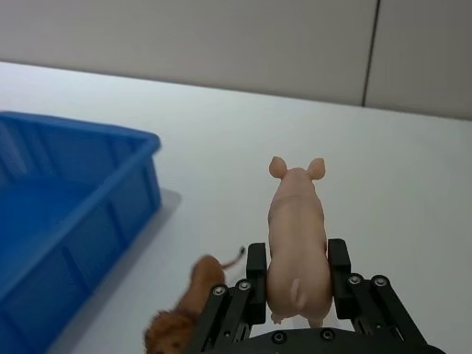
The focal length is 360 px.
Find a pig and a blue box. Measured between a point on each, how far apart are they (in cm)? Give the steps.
Pig: at (299, 275), depth ~ 15.4 cm
Blue box: at (77, 192), depth ~ 35.1 cm
Offset in the image plane ~ 21.1 cm
Depth offset = 35.1 - 15.4 = 19.7 cm
Distance = sqrt(offset in the image plane**2 + depth offset**2) = sqrt(21.1**2 + 19.7**2) = 28.9 cm
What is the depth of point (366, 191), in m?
0.364
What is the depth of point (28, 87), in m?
0.536
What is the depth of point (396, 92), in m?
0.495
